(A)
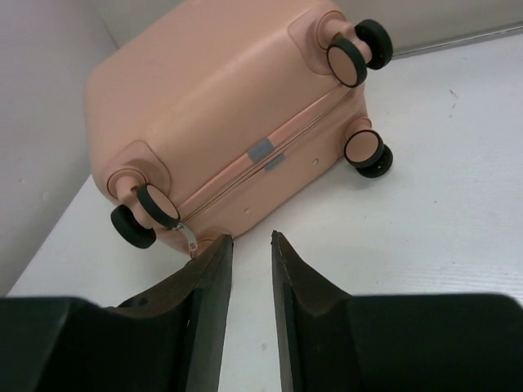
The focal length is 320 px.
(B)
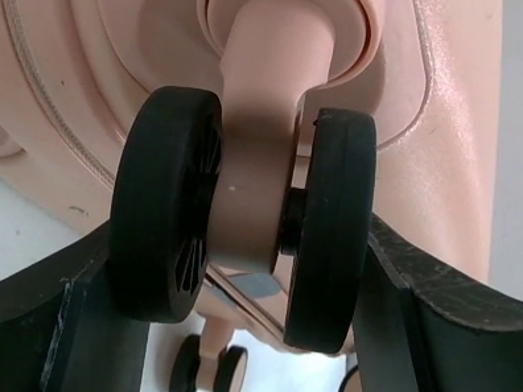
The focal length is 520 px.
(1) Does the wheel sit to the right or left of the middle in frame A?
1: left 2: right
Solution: 2
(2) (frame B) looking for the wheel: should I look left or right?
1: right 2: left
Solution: 2
